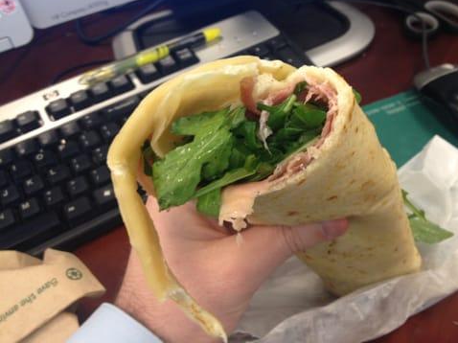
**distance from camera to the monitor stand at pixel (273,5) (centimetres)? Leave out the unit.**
75.2

